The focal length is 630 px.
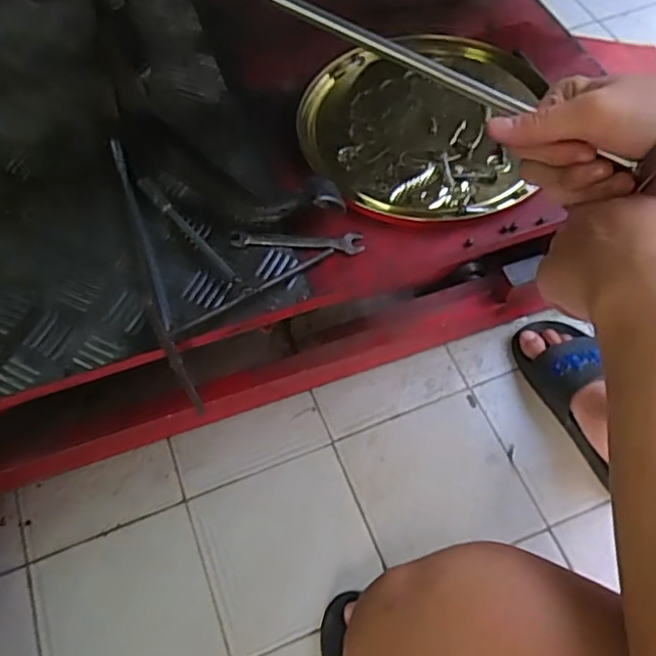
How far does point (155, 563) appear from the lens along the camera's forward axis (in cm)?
75.8

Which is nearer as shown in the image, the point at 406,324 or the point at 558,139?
the point at 558,139

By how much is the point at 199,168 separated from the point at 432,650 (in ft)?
1.525

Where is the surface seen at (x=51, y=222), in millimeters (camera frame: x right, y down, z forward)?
(-266, -102, 603)

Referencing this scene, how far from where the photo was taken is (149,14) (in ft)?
2.446

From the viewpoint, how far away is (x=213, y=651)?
704mm

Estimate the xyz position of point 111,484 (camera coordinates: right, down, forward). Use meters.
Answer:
(-0.277, 0.201, 0.803)

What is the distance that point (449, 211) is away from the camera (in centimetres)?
57.7

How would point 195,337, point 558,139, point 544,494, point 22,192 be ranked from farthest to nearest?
point 544,494 > point 22,192 > point 195,337 > point 558,139

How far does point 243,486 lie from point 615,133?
616mm

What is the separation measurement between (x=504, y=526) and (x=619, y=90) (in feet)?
1.851

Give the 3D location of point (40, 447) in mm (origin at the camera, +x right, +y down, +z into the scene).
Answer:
(-361, 149, 787)

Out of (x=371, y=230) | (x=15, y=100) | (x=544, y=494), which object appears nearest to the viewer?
(x=371, y=230)

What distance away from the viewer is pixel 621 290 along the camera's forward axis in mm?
277

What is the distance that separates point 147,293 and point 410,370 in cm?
42.3

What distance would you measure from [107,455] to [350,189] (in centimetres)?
47.5

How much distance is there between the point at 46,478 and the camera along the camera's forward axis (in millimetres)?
807

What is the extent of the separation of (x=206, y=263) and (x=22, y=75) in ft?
1.186

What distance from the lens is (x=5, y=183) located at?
64.5cm

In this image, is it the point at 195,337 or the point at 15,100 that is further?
the point at 15,100

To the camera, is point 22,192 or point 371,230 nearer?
point 371,230

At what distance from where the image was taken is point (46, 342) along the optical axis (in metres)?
0.534

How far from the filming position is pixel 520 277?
79.0 centimetres
